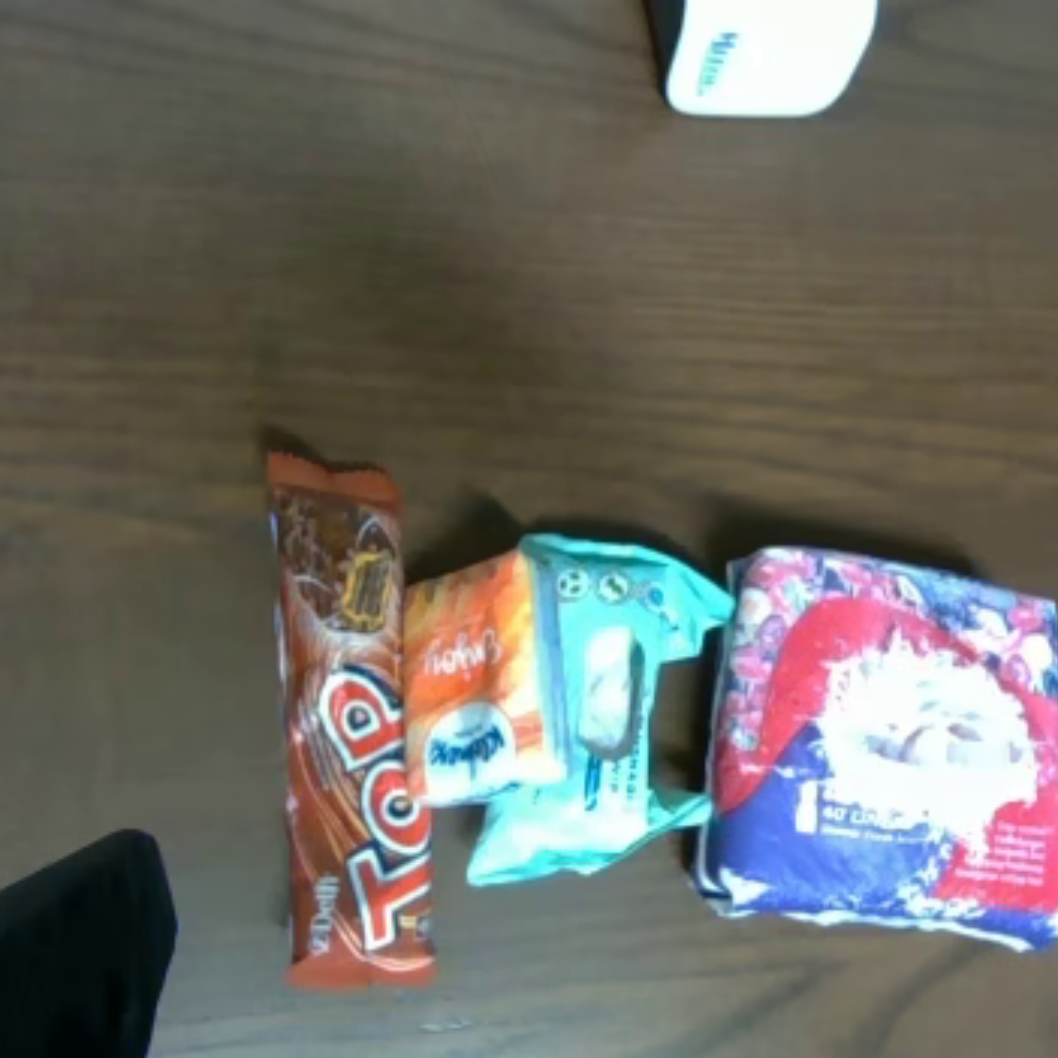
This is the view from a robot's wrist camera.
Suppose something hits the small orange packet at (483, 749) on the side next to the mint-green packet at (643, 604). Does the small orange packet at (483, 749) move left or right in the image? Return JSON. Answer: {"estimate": "left"}
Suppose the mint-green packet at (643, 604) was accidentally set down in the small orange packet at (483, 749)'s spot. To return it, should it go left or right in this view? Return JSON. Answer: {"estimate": "right"}
